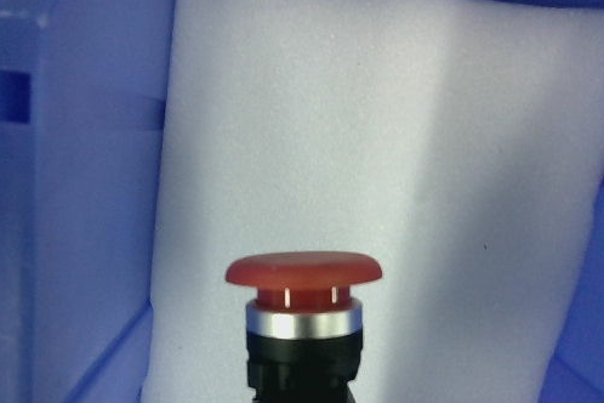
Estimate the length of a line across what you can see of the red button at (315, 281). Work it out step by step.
Actual span ≈ 3.4 cm
Endpoints: (229, 281), (365, 281)
Span in the image = 365 - 229 = 136 px
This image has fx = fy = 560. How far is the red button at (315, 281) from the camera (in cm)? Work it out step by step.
Distance from the camera = focal length × actual span / span in the image = 560 × 3.4 / 136 = 14.0 cm
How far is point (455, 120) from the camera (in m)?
0.219
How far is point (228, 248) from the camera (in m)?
0.236
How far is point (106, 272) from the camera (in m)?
0.176
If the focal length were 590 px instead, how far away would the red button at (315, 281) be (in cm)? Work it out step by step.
Distance from the camera = focal length × actual span / span in the image = 590 × 3.4 / 136 = 14.8 cm
